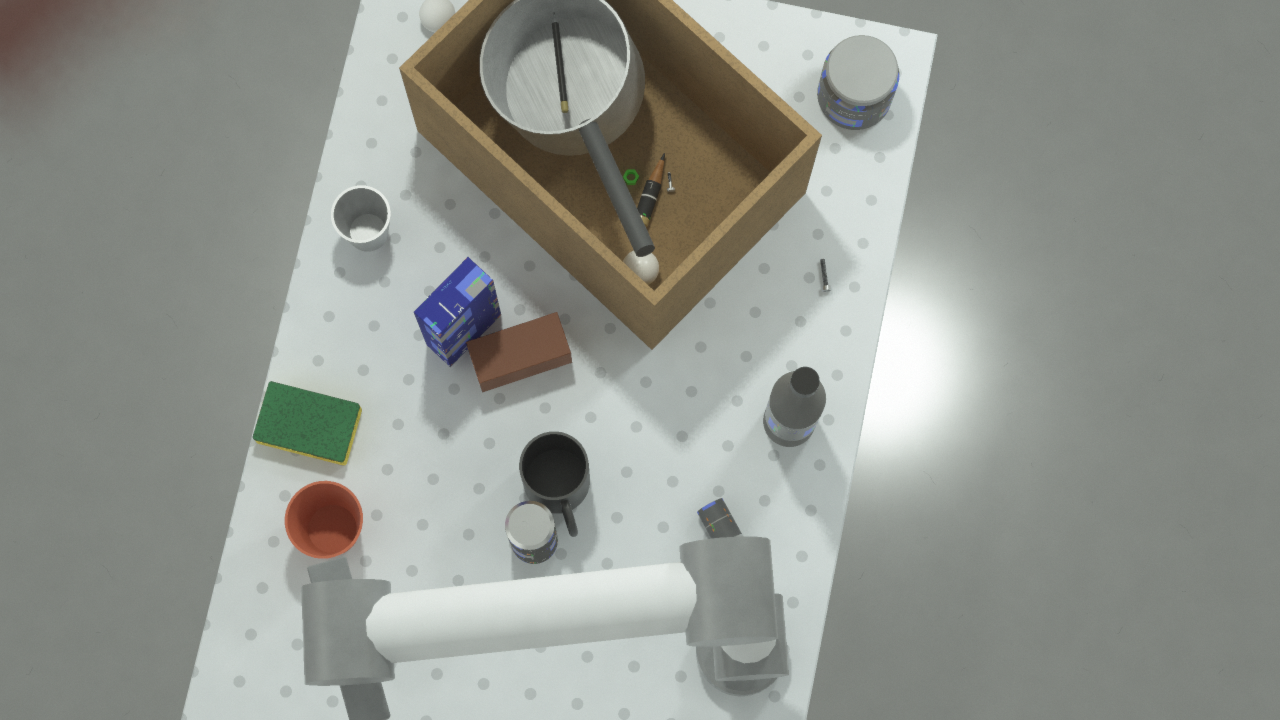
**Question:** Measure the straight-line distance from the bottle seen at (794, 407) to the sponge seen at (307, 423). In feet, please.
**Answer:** 1.8

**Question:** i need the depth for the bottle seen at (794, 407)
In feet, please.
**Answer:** 7.8

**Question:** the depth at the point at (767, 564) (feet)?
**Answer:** 6.1

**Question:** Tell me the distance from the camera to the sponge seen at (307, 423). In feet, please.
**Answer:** 8.3

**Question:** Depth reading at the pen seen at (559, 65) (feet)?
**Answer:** 8.2

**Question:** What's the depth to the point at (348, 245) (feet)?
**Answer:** 8.5

